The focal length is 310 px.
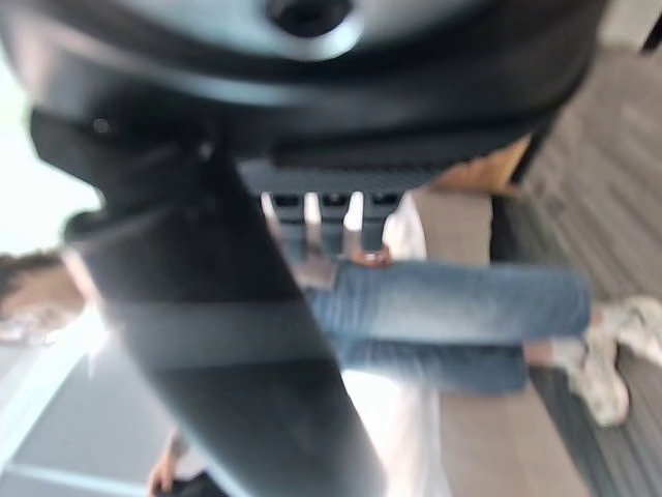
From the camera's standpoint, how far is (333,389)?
0.241ft

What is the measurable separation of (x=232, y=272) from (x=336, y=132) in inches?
1.28

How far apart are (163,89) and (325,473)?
8.4cm

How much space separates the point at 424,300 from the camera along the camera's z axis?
0.624 m

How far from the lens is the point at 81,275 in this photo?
5.8 cm

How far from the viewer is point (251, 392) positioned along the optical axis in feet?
0.213

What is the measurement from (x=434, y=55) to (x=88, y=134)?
0.183 feet

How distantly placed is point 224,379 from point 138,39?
0.058 meters

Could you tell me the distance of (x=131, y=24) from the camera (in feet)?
0.135

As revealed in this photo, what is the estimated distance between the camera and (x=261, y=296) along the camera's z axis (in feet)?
0.207

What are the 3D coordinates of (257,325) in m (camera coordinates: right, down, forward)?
(-0.015, 0.013, 0.063)

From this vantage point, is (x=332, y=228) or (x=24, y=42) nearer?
(x=24, y=42)

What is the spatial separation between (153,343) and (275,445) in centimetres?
3.4

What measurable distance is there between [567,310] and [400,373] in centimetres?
35.8

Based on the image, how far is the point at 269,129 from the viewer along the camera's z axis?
0.181 ft

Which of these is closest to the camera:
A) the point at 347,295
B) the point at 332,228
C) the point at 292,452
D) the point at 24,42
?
the point at 24,42

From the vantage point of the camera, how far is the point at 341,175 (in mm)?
75

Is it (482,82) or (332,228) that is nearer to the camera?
(482,82)

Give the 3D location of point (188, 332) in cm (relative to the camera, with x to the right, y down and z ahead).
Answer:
(-2.7, 1.4, 6.0)

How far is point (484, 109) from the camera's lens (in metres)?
0.054

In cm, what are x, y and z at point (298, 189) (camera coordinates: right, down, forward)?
(-0.9, -1.9, 8.8)

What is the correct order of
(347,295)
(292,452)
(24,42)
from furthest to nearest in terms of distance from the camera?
(347,295) → (292,452) → (24,42)

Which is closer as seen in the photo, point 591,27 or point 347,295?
point 591,27
